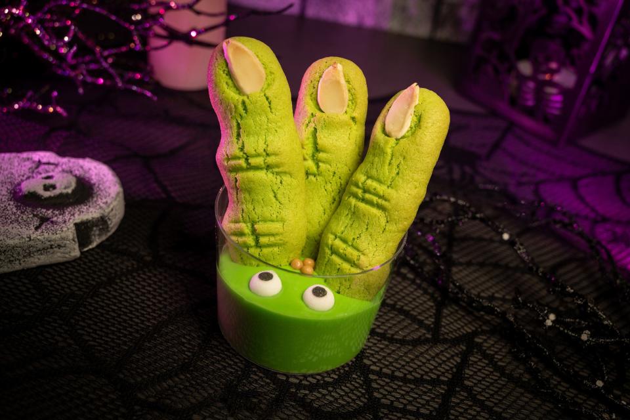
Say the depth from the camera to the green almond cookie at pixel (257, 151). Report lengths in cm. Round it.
About 31 centimeters from the camera.
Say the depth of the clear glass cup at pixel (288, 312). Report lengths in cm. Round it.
About 31 centimeters from the camera.
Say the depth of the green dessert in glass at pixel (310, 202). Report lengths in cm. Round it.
About 33 centimeters from the camera.
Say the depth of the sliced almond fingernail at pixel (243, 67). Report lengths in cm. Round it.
About 29 centimeters from the camera.
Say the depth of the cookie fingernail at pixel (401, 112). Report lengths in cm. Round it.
About 30 centimeters from the camera.
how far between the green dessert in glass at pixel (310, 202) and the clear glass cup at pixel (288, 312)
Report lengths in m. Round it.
The distance is about 0.05 meters.
